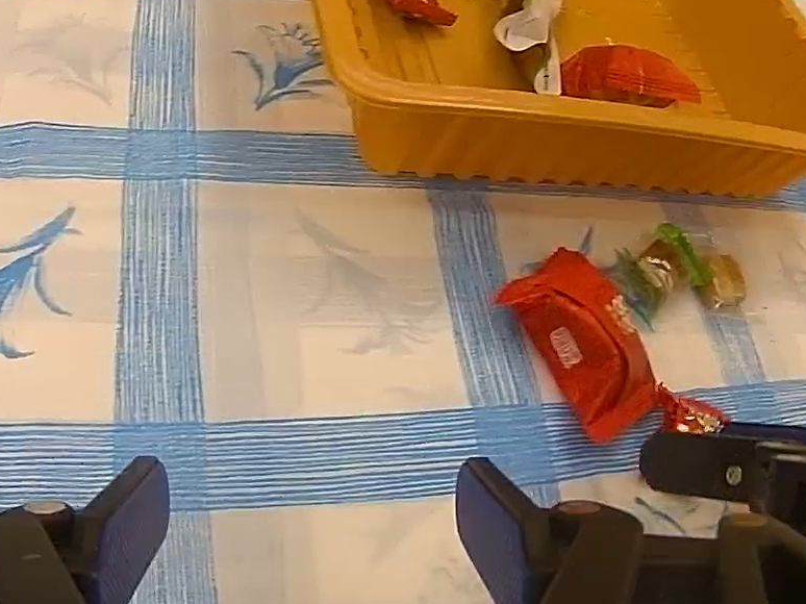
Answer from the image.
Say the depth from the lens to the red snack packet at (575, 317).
250 mm
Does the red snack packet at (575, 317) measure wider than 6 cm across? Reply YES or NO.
NO
